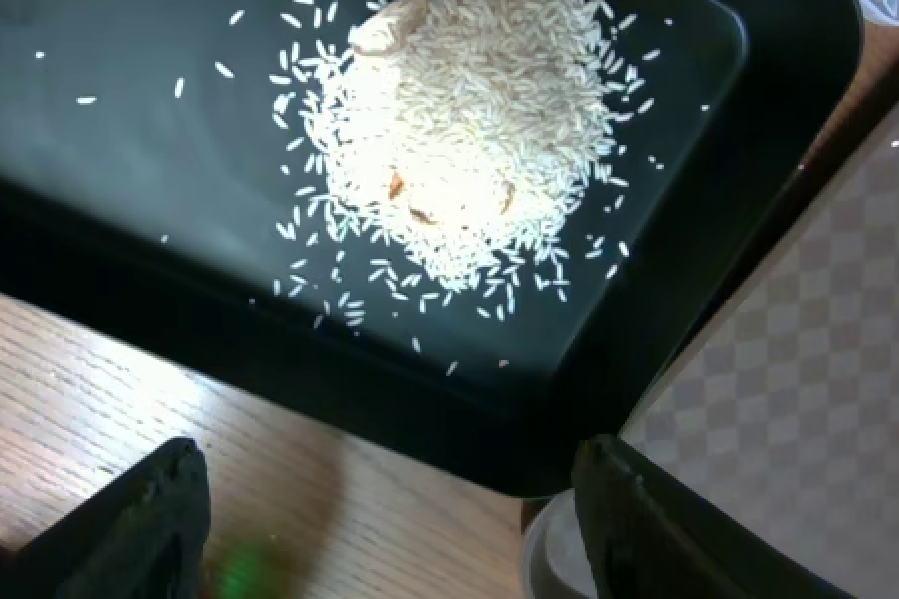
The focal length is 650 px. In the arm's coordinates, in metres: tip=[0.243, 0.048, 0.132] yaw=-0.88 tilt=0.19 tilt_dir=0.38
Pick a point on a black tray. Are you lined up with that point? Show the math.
Black tray: at (20, 188)
Going straight down, the gripper lands at: (361, 229)
Gap right in the image ≈ -0.118 m
Gap up in the image ≈ 0.014 m
Image right, in the arm's axes = (cos(yaw), sin(yaw)) = (cos(-0.88), sin(-0.88)) = (0.637, -0.771)
Image up, in the arm's axes = (-sin(yaw), cos(yaw)) = (0.771, 0.637)
Move = gap right · image right + gap up · image up = -0.118 · (0.637, -0.771) + 0.014 · (0.771, 0.637) = (-0.064, 0.100) m
Target = tip + move = (0.243, 0.048) + (-0.064, 0.100) = (0.179, 0.148) m
Distance to move = √((-0.064)² + 0.100²) = 0.119 m
Lined up (within 0.02 m)? 0.119 ≥ 0.02, so no
